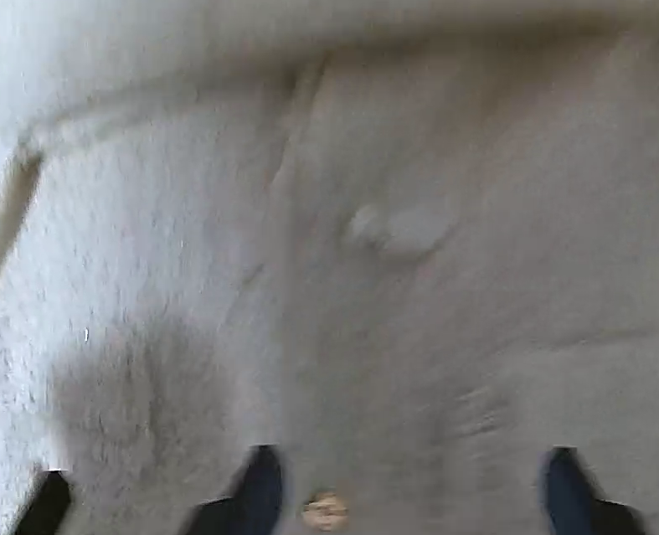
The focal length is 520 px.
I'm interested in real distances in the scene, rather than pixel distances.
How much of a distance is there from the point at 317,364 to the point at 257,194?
6.2cm

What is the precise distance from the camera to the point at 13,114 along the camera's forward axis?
0.260m

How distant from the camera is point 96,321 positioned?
0.221m

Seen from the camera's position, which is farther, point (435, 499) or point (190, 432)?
point (190, 432)

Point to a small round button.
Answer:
(325,511)

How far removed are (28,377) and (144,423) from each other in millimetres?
105

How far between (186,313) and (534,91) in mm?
145

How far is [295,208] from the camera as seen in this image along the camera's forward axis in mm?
170

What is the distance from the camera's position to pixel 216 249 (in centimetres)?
18.6

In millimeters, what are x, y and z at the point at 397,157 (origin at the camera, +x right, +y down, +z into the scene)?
(20, -34, 154)

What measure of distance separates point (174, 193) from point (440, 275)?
0.363ft

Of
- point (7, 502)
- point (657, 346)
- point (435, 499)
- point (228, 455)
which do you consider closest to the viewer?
point (657, 346)

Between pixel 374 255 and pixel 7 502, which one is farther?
pixel 7 502

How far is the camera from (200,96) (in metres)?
0.190

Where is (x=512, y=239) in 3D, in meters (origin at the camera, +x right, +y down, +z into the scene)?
(0.050, -0.009, 0.136)

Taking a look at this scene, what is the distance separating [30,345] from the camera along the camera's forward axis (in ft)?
0.827

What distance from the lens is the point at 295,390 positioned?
0.170 meters

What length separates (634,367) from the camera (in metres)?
0.118
